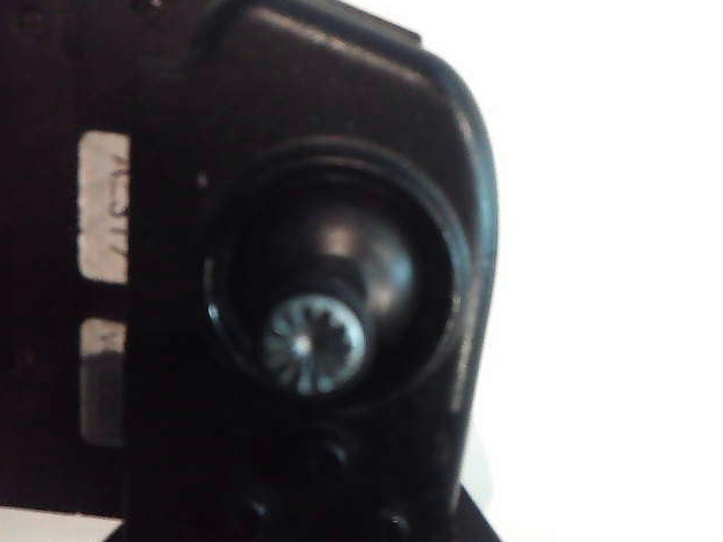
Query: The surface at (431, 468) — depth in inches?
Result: 3 inches.
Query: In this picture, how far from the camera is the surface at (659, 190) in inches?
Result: 4 inches.
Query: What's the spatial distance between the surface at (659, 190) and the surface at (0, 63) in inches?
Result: 4 inches.
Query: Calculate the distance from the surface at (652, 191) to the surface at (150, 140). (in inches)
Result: 3 inches.
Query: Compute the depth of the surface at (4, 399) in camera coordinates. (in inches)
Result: 3 inches.
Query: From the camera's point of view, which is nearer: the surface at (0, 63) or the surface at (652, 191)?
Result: The surface at (0, 63).
